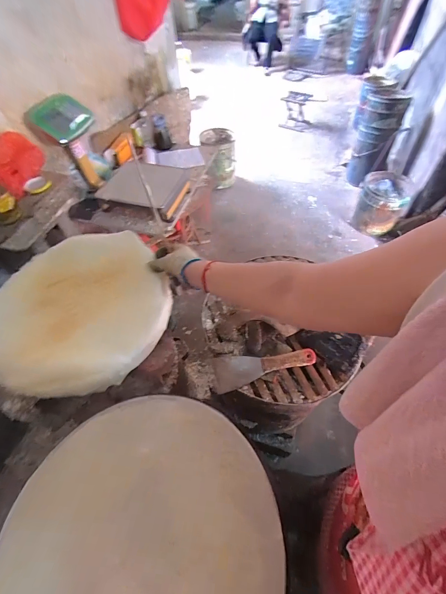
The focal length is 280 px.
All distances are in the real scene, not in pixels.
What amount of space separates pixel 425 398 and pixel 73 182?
1671mm

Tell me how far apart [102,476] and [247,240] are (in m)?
1.715

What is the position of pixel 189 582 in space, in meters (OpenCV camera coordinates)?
(-0.041, 0.350, 0.360)

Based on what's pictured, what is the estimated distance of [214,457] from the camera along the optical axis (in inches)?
17.36

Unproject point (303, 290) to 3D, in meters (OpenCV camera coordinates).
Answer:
(0.110, -0.010, 0.373)

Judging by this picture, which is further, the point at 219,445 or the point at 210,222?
the point at 210,222

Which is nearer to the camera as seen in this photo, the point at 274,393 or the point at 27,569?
the point at 27,569

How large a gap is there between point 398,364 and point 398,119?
2.676 metres

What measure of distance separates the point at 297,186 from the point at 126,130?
156.8 centimetres

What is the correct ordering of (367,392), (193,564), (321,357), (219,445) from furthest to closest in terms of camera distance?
(321,357)
(219,445)
(193,564)
(367,392)

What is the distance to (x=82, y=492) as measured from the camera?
41.2cm

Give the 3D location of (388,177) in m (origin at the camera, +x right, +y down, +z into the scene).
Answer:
(1.246, -0.903, 1.990)

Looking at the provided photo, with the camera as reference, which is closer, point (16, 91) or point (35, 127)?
point (16, 91)

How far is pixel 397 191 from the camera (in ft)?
6.210

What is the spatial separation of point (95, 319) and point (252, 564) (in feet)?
1.563

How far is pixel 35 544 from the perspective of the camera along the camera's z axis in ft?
1.258

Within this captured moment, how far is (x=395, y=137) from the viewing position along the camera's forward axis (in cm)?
220.0

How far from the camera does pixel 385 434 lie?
204 millimetres

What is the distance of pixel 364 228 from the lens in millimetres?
1984

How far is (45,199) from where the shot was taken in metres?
0.995

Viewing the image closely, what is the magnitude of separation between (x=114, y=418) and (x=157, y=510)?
15.0 cm

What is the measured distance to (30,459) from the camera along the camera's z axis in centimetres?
133.6

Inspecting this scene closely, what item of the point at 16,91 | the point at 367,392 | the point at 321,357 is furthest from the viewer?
the point at 16,91
